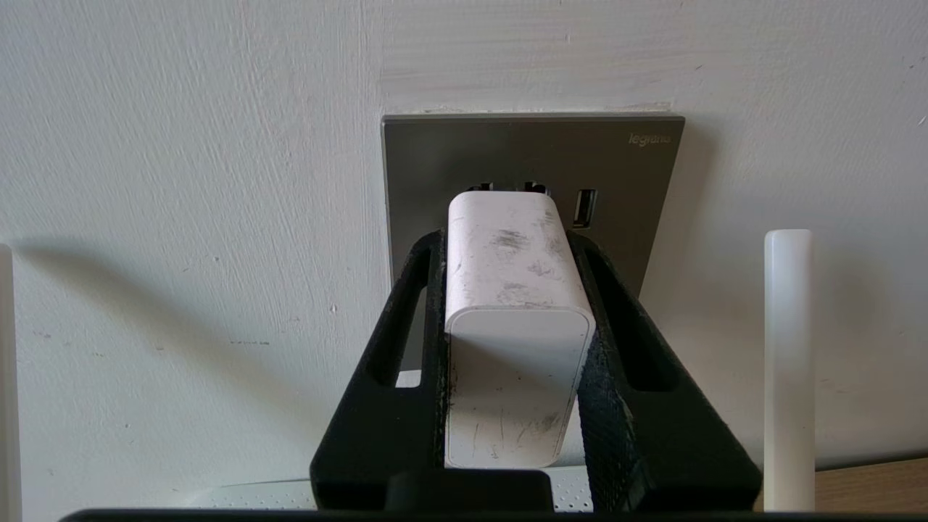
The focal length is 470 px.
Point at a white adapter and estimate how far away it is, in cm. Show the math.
Location: (520, 325)
Edges: (445, 329), (594, 329)
Size in the image = 594 - 445 = 149 px
Physical size ≈ 3.0 cm
Distance from the camera = focal length · physical size / size in the image = 470 · 3.0 / 149 = 9.5 cm
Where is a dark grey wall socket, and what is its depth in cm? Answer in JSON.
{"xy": [591, 158], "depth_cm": 13.4}
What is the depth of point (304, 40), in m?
0.118
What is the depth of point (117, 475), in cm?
19.1
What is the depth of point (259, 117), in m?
0.126
